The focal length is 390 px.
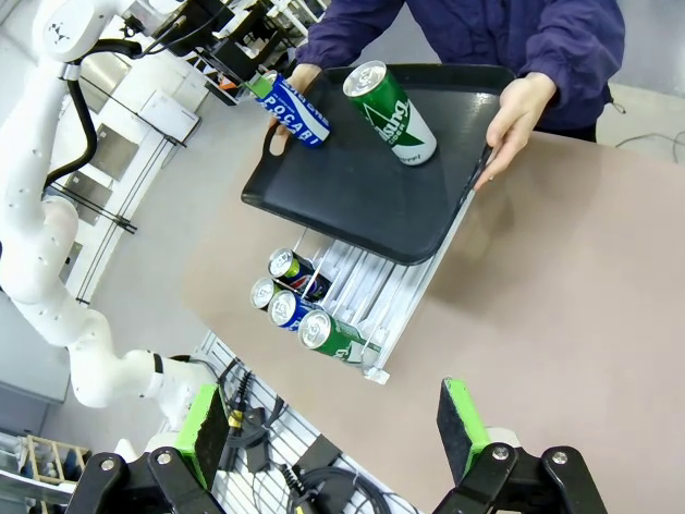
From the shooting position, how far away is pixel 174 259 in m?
2.97

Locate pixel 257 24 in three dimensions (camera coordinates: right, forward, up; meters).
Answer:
(-0.658, 2.679, 1.816)

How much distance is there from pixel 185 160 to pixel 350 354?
12.026 ft

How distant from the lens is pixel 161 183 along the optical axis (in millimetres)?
3814

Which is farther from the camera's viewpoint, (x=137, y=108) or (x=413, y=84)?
(x=137, y=108)

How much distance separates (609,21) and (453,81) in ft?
0.86

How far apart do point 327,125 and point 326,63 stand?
172 millimetres

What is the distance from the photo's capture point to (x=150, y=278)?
3126mm

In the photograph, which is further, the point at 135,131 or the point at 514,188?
the point at 135,131

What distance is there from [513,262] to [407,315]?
17.3 centimetres

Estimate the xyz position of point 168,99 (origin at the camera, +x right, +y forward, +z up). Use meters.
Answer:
(-1.730, 3.479, 1.575)

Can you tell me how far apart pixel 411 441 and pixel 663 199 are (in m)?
0.49

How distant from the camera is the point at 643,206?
1.429 feet

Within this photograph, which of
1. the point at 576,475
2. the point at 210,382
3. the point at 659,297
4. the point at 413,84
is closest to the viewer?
the point at 576,475

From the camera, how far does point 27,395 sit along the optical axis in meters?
3.44

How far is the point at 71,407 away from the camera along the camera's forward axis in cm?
334.5

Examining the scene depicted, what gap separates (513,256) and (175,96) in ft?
14.42

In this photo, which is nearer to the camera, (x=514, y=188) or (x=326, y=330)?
(x=326, y=330)

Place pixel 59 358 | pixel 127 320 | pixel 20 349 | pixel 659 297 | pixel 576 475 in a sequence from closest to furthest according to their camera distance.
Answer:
pixel 576 475
pixel 659 297
pixel 127 320
pixel 20 349
pixel 59 358

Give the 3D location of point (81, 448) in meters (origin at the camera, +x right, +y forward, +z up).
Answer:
(-2.380, 2.740, -1.722)

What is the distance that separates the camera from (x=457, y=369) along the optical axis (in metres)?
0.51

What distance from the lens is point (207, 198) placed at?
3037 mm

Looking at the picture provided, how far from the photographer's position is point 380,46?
2536 mm
